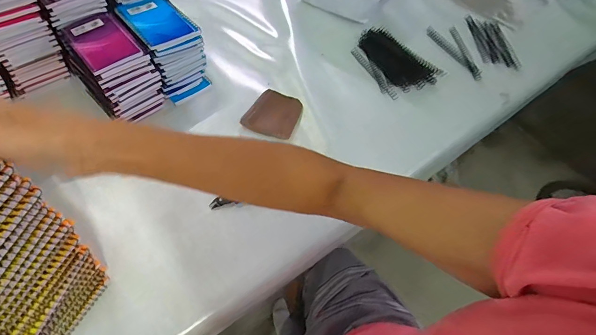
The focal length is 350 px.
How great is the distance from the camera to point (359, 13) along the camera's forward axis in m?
0.784

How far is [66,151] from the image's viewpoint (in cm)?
22.9

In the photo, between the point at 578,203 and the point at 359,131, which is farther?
the point at 359,131

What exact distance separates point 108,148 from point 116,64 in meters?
0.340

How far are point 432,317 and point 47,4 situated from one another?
2.677 ft

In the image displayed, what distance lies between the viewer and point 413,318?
25.21 inches

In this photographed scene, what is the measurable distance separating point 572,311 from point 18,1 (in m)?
0.724

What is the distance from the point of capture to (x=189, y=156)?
27.8 cm

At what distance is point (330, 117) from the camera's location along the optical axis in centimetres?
65.7

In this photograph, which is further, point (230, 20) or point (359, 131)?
point (230, 20)

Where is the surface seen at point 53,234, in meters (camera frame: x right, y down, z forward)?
(-0.236, 0.065, 0.315)

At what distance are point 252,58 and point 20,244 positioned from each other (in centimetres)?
53.7

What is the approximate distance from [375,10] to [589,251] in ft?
2.259

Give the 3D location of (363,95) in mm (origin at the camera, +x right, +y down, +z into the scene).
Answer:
(122, -140, 685)

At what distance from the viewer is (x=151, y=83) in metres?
0.578

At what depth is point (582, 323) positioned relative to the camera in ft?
0.662

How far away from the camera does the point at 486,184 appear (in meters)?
1.711

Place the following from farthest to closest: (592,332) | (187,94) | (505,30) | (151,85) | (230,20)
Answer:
(505,30)
(230,20)
(187,94)
(151,85)
(592,332)

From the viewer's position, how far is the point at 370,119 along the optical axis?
68.4cm

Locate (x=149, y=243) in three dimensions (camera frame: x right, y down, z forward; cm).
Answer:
(-21.2, 10.8, 47.6)

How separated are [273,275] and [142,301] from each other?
0.573 ft

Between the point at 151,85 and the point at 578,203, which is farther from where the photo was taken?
the point at 151,85

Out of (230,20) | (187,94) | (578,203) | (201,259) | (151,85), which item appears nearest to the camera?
(578,203)
